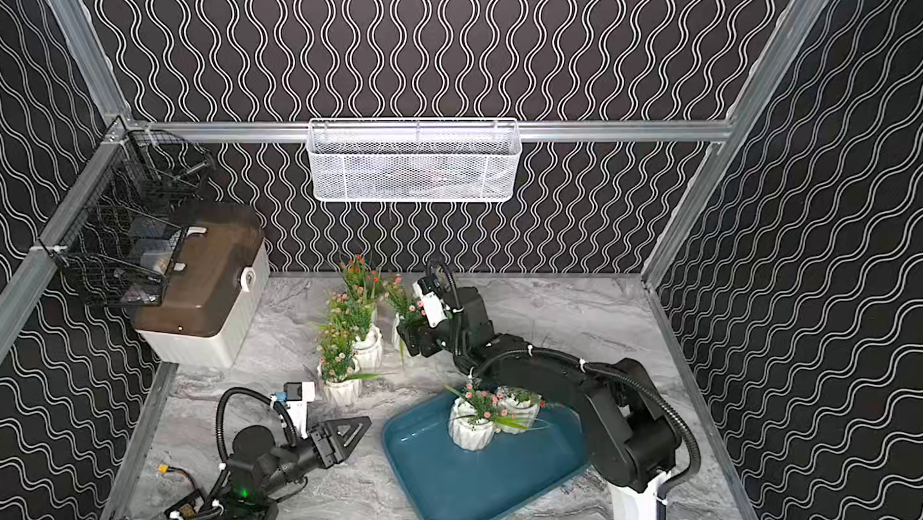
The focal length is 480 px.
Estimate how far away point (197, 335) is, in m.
0.95
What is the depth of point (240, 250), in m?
1.02
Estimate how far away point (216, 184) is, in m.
1.07
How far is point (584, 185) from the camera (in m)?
1.07
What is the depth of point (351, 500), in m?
0.88
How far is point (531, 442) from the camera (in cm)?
94.4
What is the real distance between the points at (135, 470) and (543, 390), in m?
0.79
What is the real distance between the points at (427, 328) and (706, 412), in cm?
66.5
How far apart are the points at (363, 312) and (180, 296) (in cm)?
40.0
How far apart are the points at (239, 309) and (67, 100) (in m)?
0.45
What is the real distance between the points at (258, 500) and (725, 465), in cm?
90.3
